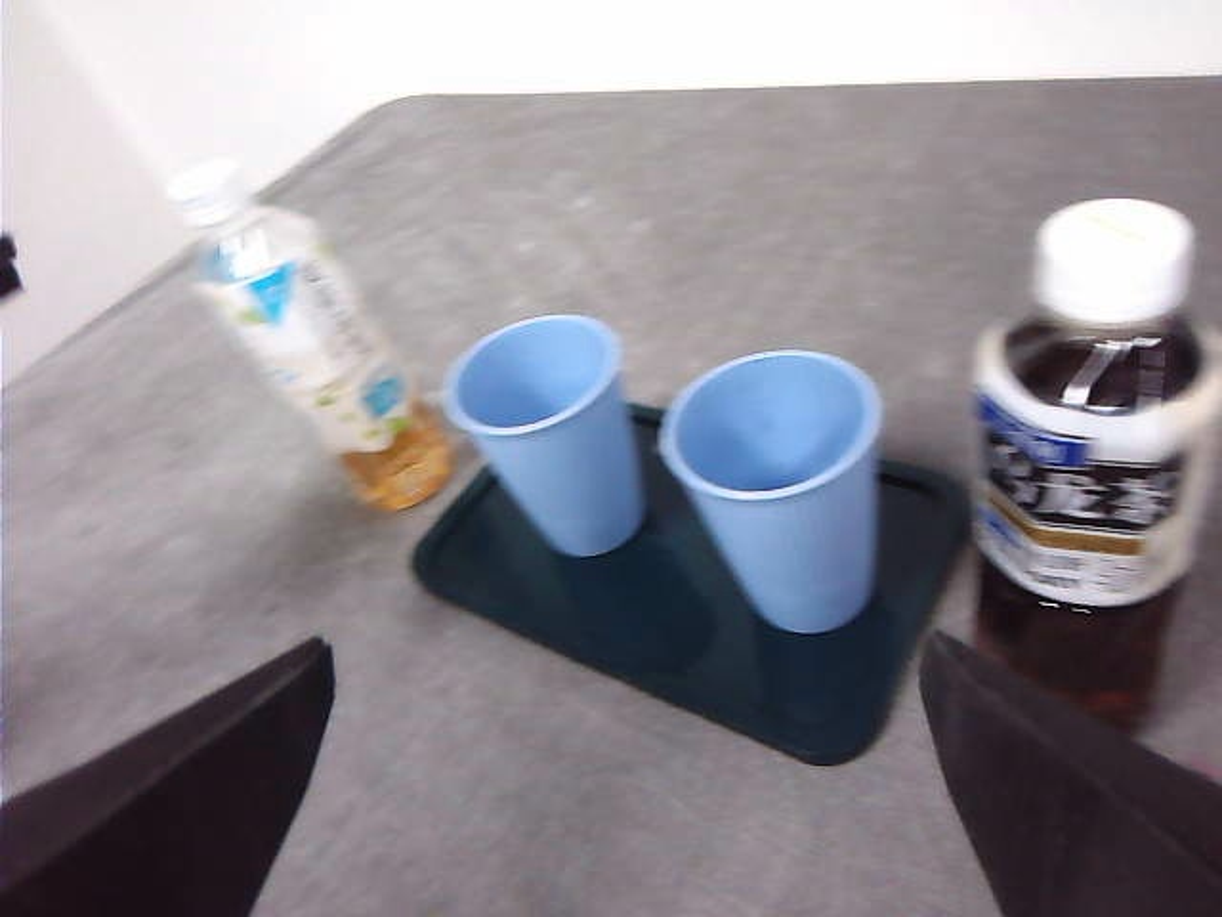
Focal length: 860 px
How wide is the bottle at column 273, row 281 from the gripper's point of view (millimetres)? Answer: The bottle at column 273, row 281: about 59 mm.
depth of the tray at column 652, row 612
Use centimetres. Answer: Roughly 40.4 cm.
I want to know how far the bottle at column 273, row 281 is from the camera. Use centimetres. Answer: About 39.2 cm.
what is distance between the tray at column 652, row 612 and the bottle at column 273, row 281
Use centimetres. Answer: Close to 23.0 cm.
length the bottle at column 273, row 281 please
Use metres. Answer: Maybe 0.204 m.
